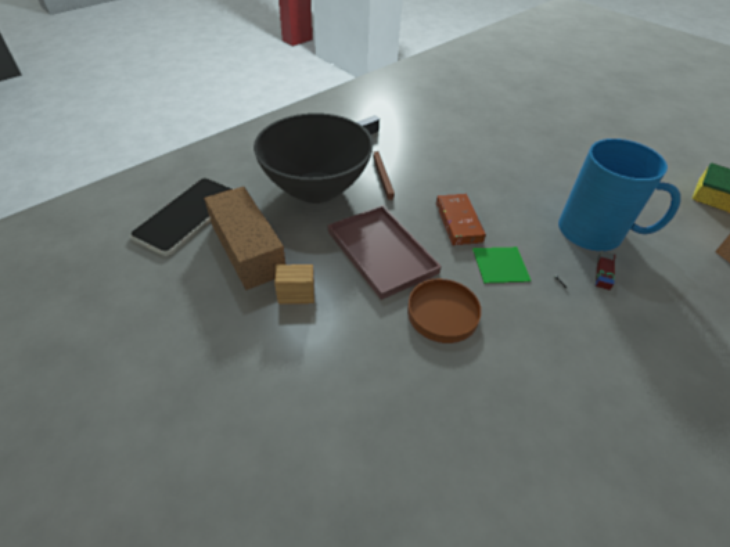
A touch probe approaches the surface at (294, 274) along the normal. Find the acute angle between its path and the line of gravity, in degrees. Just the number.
1
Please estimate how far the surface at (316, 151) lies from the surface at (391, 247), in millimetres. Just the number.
211
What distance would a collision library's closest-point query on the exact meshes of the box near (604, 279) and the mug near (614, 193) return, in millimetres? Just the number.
12
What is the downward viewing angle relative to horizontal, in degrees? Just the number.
48
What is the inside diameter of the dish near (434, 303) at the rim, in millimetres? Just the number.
80
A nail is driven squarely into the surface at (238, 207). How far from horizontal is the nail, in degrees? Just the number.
90
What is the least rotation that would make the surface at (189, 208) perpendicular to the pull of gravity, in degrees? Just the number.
0
